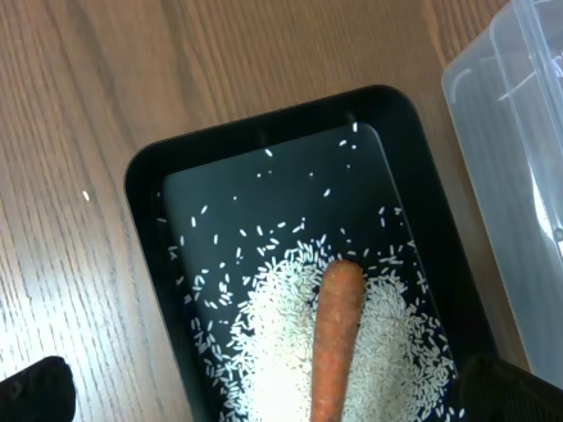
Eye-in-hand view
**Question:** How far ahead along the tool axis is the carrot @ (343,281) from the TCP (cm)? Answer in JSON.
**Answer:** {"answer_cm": 14.8}

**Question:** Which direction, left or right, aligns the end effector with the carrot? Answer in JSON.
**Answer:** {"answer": "right"}

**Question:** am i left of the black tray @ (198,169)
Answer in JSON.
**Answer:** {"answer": false}

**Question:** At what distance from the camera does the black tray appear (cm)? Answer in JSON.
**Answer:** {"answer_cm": 28.0}

